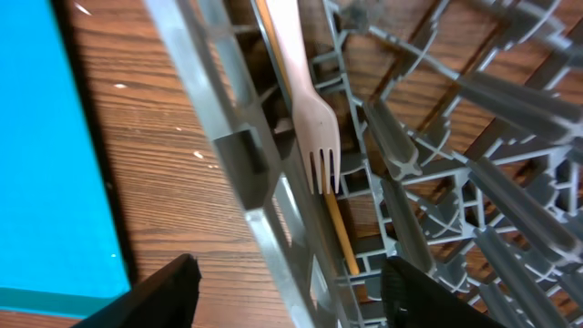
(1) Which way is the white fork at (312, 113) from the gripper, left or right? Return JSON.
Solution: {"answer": "right"}
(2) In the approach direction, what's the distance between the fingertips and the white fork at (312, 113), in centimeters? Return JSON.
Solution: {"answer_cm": 8.3}
